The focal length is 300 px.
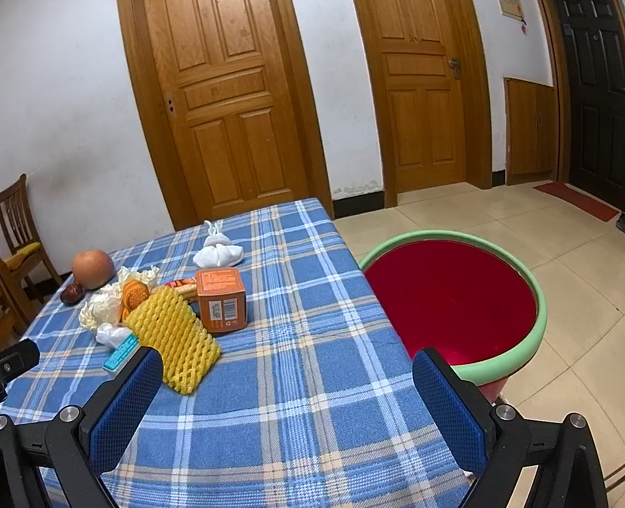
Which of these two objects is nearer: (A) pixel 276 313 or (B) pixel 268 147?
(A) pixel 276 313

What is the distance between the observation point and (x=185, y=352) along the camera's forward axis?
0.225 metres

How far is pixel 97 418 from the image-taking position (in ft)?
0.188

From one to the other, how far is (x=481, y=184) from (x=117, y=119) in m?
2.520

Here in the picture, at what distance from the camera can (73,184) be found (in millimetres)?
1367

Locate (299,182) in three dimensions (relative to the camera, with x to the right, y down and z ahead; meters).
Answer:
(-0.085, -0.473, 1.921)

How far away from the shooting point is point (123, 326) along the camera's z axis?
26.5 centimetres

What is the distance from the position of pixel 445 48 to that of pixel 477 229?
1.371m

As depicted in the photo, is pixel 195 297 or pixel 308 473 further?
pixel 195 297

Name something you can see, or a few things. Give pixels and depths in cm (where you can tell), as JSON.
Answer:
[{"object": "yellow foam fruit net", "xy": [173, 336]}, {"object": "orange carton", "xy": [220, 299], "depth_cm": 25.4}]

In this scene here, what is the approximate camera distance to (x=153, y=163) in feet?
4.793

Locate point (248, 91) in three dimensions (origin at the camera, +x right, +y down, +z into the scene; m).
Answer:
(-0.376, -0.999, 1.594)

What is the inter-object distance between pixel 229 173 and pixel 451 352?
170.1 centimetres

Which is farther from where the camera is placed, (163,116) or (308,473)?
(163,116)

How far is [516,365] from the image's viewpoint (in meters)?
0.199

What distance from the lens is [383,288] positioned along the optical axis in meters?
0.410

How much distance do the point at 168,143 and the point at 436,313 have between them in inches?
68.10

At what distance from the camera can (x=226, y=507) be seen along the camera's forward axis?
127mm
